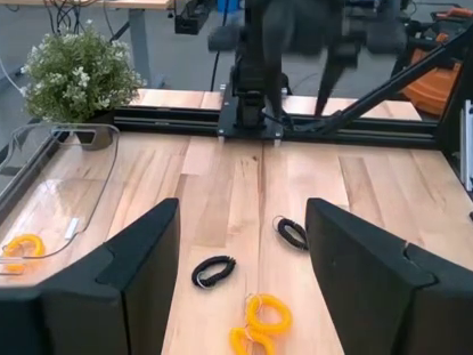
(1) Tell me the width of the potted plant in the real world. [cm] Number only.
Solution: 18.3
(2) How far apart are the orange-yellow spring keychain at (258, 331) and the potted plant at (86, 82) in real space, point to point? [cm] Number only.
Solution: 42.8
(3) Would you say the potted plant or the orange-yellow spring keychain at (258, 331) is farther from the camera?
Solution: potted plant
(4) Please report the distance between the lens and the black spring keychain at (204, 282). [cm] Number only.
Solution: 46.7
